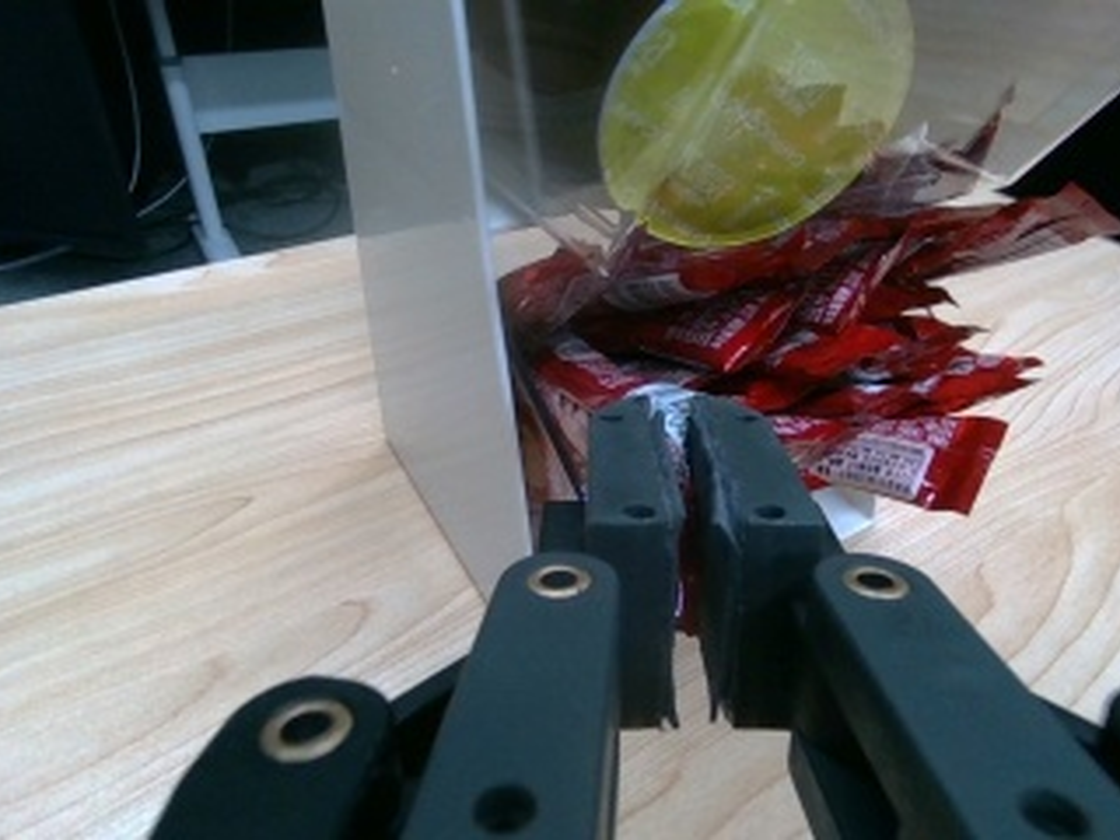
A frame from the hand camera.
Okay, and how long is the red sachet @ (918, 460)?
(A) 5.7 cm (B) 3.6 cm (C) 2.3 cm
B
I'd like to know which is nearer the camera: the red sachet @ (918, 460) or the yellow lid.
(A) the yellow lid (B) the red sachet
A
